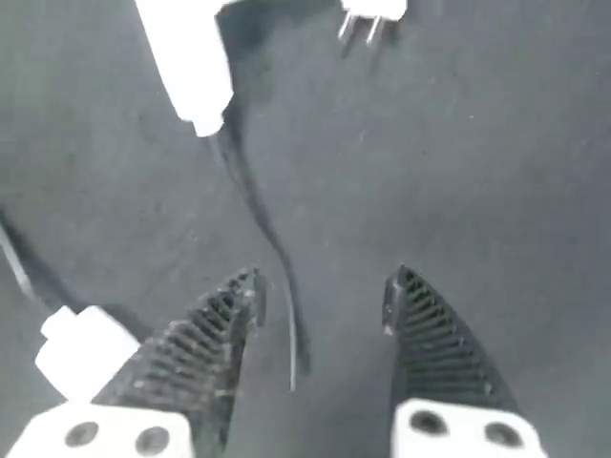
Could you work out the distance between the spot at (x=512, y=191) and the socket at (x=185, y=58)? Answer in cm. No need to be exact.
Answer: Around 15cm
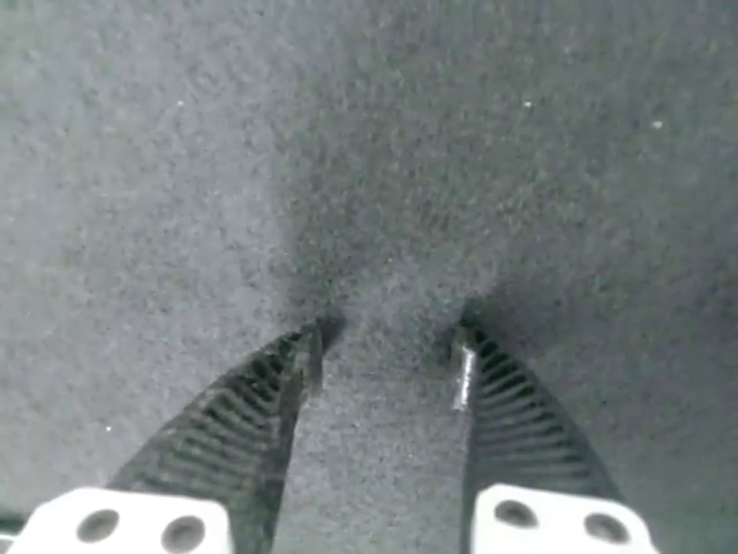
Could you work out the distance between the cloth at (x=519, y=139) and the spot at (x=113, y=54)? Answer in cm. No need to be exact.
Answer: Around 8cm
